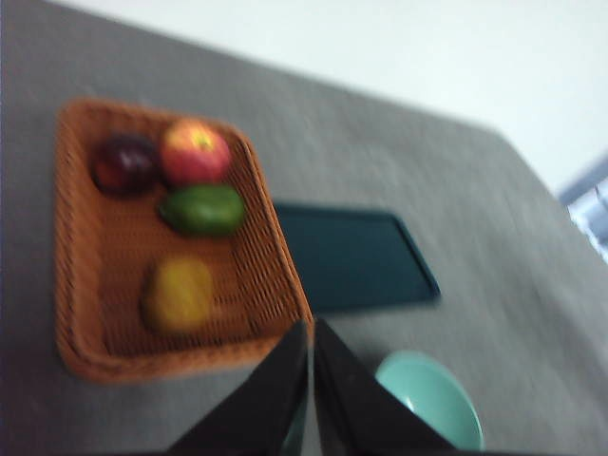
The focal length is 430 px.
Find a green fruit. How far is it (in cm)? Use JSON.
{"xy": [197, 209], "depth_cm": 41.2}
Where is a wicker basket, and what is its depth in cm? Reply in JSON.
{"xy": [110, 237], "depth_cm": 39.9}
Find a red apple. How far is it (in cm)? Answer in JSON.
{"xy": [195, 154], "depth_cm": 43.0}
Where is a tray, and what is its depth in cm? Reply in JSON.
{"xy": [357, 258], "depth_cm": 56.1}
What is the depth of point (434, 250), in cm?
66.8
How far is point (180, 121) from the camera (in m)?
0.460
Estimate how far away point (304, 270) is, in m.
0.502
